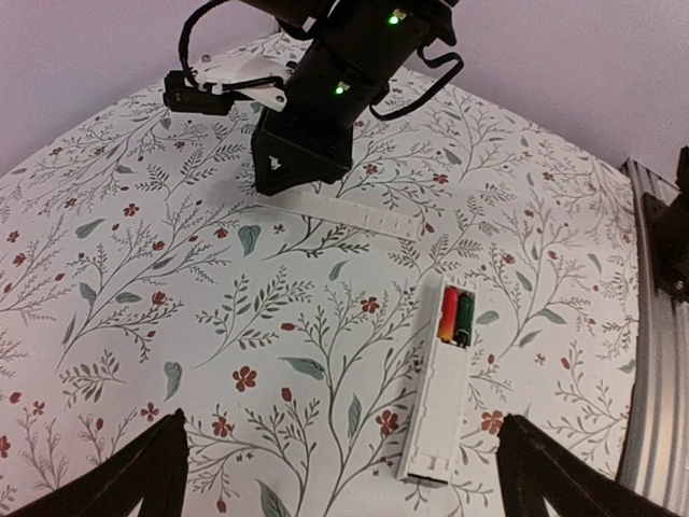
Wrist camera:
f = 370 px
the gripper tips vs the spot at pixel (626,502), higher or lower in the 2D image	Higher
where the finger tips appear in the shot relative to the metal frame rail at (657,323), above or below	Below
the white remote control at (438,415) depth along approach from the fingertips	7.6 centimetres
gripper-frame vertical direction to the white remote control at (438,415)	Down
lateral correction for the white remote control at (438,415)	Right
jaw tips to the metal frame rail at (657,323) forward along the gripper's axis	16.0 centimetres
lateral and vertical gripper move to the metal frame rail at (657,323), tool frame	Right 32.6 centimetres, down 9.8 centimetres
